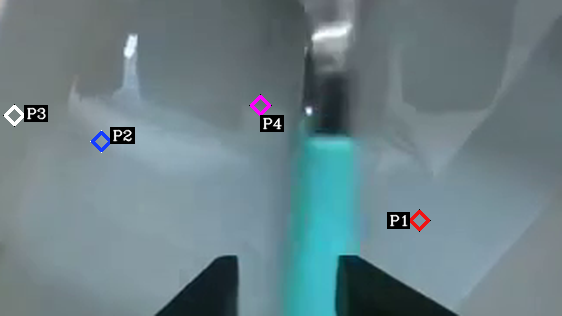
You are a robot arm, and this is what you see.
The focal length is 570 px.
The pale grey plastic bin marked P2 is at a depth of 143 mm.
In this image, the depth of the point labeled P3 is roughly 142 mm.
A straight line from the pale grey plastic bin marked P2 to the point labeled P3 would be 23 mm long.
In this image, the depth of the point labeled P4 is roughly 139 mm.
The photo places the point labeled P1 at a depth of 155 mm.
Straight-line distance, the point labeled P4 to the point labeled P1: 54 mm.
